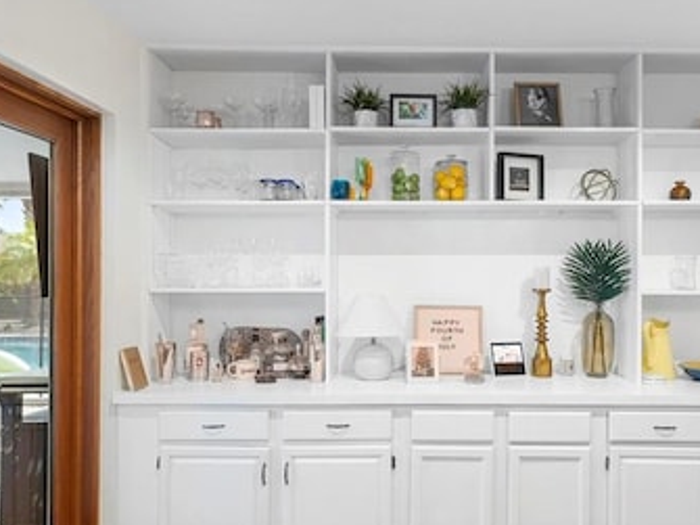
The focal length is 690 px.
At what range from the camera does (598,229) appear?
138 inches

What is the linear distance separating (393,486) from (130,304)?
57.8 inches

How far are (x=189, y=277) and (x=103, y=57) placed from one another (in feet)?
3.48

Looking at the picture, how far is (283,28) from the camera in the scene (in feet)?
10.2

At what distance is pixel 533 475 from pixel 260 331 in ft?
5.02

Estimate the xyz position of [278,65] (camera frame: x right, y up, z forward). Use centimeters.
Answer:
(-35, 99, 359)

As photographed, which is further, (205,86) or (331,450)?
(205,86)

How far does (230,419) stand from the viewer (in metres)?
3.09

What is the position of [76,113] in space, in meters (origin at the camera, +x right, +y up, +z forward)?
(-1.16, 0.63, 3.13)

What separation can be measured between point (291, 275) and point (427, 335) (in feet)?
2.54

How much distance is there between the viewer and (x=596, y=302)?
333 cm

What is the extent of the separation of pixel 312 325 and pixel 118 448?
1.07m

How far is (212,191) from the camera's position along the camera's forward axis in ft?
11.9

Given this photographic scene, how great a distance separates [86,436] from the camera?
124 inches

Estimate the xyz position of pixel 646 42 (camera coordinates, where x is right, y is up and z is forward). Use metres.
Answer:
(1.37, 1.01, 3.09)

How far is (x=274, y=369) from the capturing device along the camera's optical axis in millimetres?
3484

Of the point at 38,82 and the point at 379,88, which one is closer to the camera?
the point at 38,82

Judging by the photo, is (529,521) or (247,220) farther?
(247,220)

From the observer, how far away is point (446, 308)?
3539mm

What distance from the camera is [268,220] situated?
12.0 ft

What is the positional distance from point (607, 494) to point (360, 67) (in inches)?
93.0
